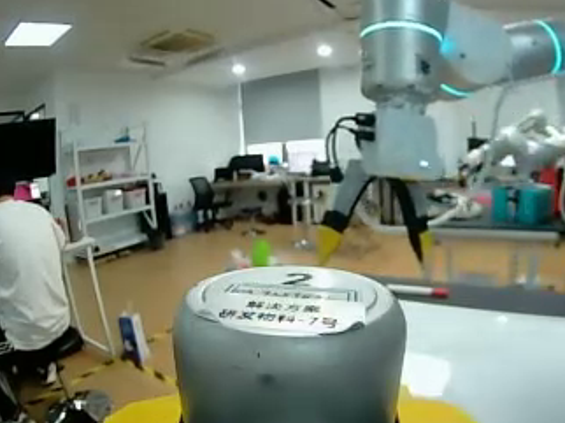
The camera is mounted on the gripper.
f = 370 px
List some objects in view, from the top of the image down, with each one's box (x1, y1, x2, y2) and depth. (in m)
1. black computer monitor: [228, 154, 265, 172], 5.820 m
2. white desk: [211, 174, 330, 228], 5.415 m
3. black office chair: [190, 176, 232, 232], 5.741 m
4. teal box: [518, 184, 553, 225], 1.378 m
5. teal box: [491, 186, 514, 225], 1.503 m

